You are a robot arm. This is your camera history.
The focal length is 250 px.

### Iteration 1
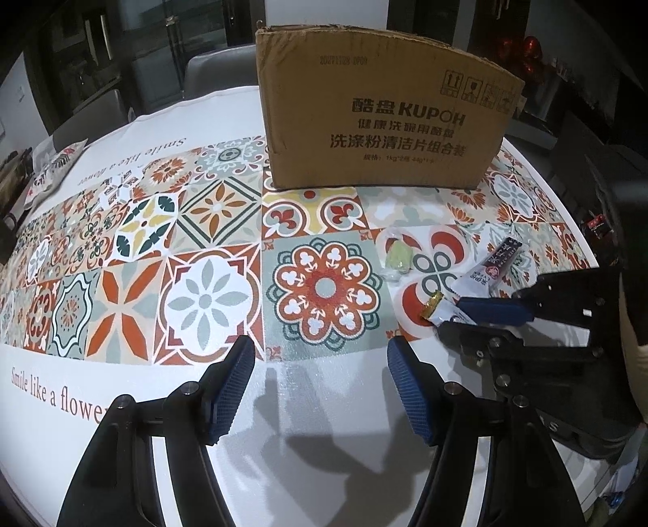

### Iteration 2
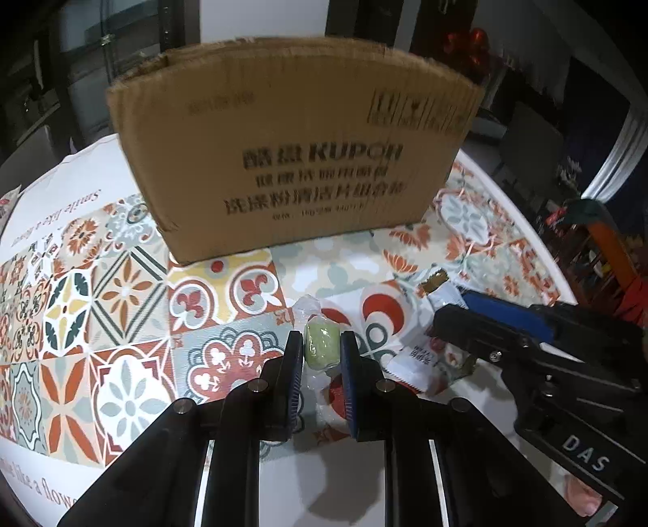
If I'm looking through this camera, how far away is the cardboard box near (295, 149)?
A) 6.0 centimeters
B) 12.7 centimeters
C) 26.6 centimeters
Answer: B) 12.7 centimeters
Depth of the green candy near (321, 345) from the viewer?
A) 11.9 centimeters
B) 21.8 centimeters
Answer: A) 11.9 centimeters
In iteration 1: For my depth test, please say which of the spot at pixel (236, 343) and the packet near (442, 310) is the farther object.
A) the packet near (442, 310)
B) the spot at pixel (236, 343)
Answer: A) the packet near (442, 310)
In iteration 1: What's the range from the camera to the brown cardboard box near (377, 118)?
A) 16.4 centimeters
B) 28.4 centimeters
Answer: A) 16.4 centimeters

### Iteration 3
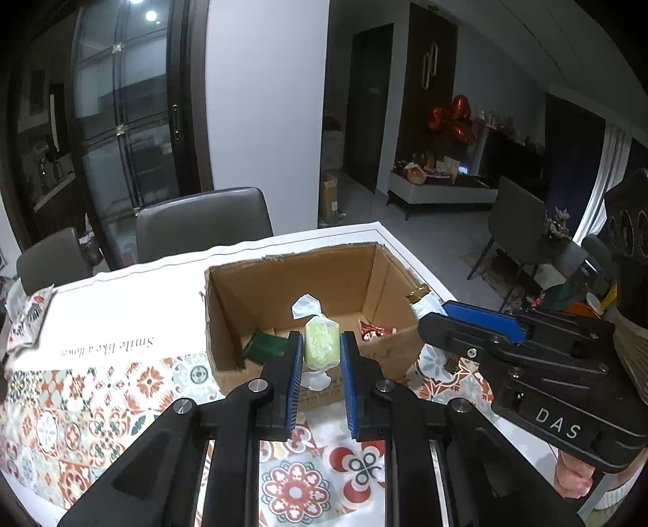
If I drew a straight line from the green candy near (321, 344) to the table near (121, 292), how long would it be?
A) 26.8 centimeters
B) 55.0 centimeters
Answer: B) 55.0 centimeters
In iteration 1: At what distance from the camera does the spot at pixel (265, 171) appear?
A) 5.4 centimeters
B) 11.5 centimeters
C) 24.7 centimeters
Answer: C) 24.7 centimeters
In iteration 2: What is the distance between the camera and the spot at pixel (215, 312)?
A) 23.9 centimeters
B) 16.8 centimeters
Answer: B) 16.8 centimeters

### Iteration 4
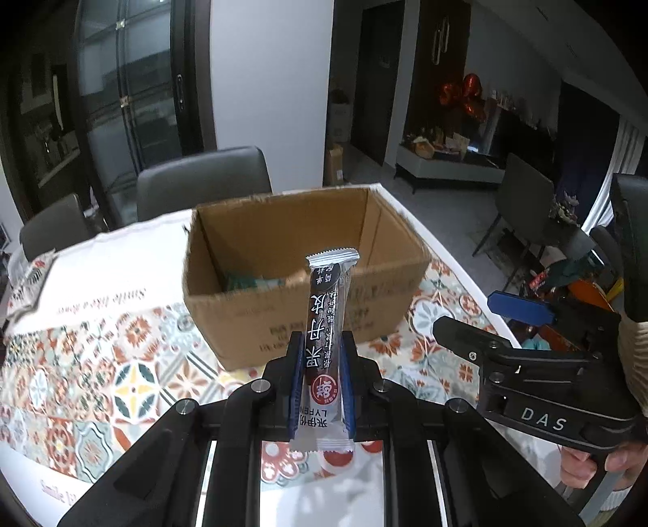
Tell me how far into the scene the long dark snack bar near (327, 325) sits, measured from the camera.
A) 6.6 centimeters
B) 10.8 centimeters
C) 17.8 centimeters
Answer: B) 10.8 centimeters
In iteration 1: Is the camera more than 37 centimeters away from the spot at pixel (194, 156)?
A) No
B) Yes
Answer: A) No
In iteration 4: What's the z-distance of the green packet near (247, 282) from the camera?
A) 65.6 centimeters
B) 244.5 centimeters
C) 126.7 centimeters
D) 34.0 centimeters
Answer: D) 34.0 centimeters
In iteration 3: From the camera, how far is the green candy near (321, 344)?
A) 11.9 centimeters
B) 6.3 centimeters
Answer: A) 11.9 centimeters
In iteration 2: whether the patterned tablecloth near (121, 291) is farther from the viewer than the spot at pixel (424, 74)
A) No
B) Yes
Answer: B) Yes
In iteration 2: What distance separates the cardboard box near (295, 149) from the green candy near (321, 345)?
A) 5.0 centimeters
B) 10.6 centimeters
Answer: B) 10.6 centimeters
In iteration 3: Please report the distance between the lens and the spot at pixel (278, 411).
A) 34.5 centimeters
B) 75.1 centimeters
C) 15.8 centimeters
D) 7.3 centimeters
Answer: D) 7.3 centimeters
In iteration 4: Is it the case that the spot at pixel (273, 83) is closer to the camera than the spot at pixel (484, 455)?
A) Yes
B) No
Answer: B) No
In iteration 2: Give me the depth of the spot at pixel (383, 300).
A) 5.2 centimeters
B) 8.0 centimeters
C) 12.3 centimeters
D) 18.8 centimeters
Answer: D) 18.8 centimeters
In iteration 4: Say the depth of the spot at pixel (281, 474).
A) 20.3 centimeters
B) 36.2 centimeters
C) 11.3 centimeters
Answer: A) 20.3 centimeters
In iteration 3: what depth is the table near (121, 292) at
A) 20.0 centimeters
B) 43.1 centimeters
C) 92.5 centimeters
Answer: B) 43.1 centimeters
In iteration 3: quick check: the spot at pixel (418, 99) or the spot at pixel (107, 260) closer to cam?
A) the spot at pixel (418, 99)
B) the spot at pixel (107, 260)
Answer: B) the spot at pixel (107, 260)
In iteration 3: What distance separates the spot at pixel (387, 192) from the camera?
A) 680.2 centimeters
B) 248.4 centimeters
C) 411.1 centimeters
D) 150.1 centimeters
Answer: B) 248.4 centimeters
